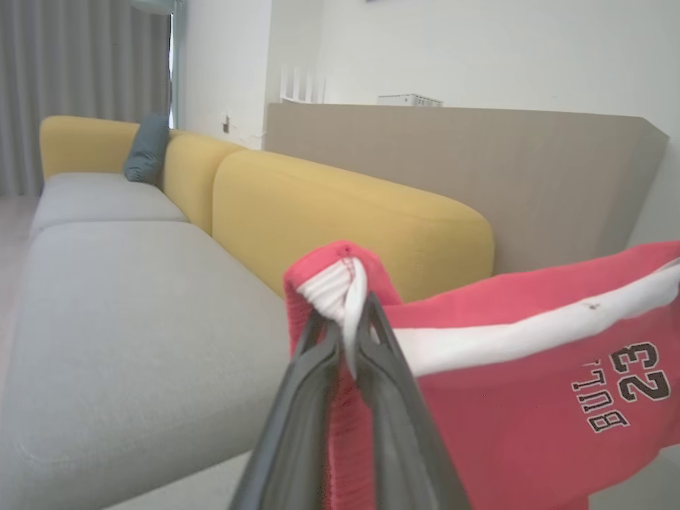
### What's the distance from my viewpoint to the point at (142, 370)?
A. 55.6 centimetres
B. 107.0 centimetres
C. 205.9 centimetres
A

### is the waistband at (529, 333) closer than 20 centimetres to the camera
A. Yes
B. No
A

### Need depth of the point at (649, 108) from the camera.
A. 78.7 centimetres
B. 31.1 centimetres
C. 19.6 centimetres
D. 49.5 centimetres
A

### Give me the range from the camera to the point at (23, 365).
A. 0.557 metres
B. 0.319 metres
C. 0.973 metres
A

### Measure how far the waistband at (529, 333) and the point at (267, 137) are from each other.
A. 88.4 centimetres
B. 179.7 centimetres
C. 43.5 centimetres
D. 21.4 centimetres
B

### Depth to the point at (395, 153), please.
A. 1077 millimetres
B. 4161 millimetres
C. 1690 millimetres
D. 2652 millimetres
A

